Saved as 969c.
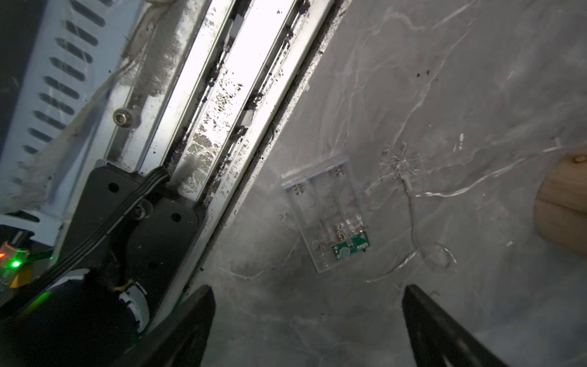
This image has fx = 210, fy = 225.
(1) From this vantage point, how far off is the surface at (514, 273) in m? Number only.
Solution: 0.205
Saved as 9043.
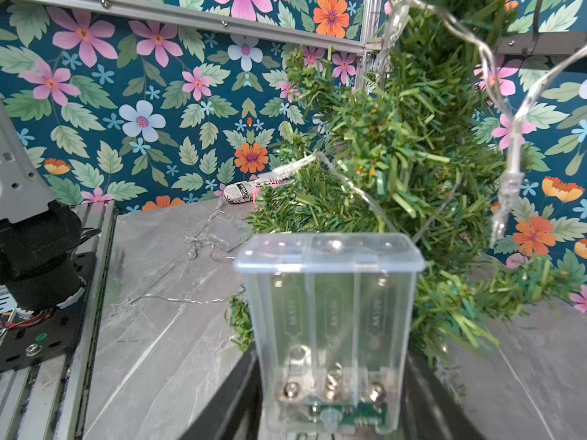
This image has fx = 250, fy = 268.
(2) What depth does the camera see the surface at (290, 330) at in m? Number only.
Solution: 0.079
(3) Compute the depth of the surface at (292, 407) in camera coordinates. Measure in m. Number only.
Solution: 0.085
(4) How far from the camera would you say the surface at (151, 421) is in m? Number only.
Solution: 0.290
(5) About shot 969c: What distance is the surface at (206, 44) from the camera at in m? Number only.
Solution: 0.126
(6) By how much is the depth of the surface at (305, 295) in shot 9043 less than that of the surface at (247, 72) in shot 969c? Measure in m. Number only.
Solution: 0.059
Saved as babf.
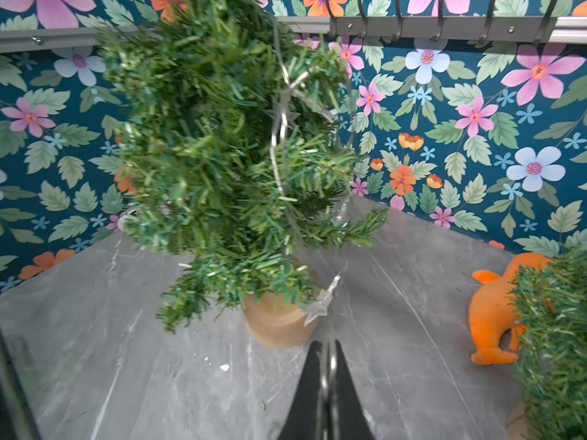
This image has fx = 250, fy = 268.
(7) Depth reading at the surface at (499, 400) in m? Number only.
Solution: 0.324
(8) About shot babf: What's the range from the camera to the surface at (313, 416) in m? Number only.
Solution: 0.065
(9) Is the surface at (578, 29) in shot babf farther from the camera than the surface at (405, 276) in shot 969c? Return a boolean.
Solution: true
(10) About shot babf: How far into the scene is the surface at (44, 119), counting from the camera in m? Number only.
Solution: 0.579
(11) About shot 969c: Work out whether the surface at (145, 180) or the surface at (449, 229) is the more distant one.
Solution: surface at (449, 229)
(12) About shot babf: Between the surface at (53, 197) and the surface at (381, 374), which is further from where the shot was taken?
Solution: surface at (53, 197)
